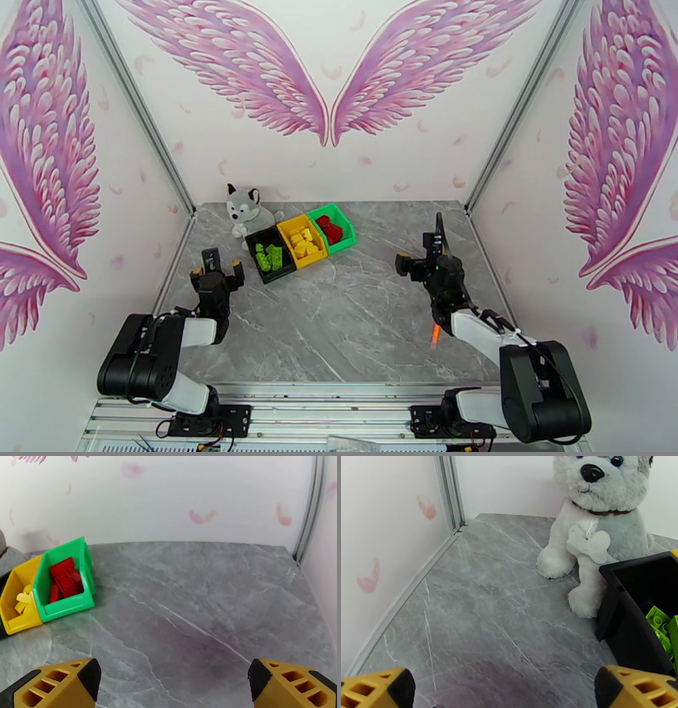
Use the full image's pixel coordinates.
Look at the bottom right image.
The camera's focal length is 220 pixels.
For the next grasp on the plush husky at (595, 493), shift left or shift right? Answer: right
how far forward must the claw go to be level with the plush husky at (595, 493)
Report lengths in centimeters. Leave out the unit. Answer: 12.1
